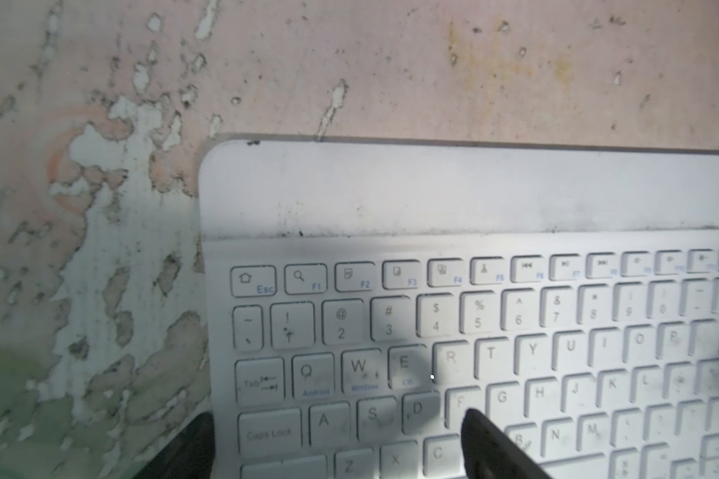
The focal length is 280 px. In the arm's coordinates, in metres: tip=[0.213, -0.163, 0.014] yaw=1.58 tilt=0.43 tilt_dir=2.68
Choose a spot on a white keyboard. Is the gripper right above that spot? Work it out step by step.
White keyboard: at (585, 331)
Spot straight below the gripper: (342, 406)
Gap right in the picture ~ 0.097 m
Gap up in the picture ~ 0.018 m
Picture right, in the arm's axes = (cos(yaw), sin(yaw)) = (cos(1.58), sin(1.58)) = (-0.009, 1.000)
Picture up, in the arm's axes = (-sin(yaw), cos(yaw)) = (-1.000, -0.009)
Move = gap right * picture right + gap up * picture up = 0.097 * (-0.009, 1.000) + 0.018 * (-1.000, -0.009) = (-0.019, 0.097) m
Goal = tip + move = (0.213, -0.163) + (-0.019, 0.097) = (0.194, -0.066) m
Length of the move = sqrt((-0.019)**2 + 0.097**2) = 0.099 m
Lined up (within 0.02 m)? 0.099 >= 0.02, so no
